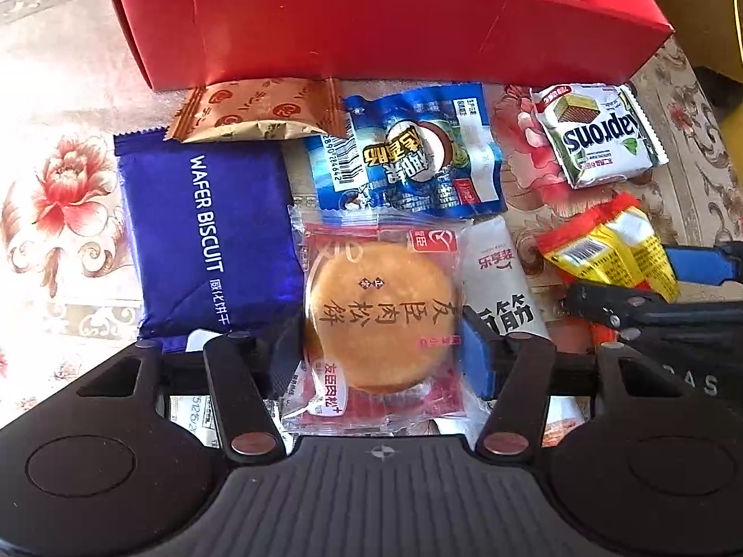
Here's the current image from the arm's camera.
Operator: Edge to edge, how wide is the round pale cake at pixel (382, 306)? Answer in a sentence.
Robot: From the image, the width of the round pale cake at pixel (382, 306) is estimated at 4.7 centimeters.
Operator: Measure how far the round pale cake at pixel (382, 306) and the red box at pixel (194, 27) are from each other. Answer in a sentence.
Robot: The distance of the round pale cake at pixel (382, 306) from the red box at pixel (194, 27) is about 13.8 centimeters.
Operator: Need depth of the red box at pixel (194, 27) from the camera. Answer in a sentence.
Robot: The red box at pixel (194, 27) has a depth from the camera of 15.7 centimeters.
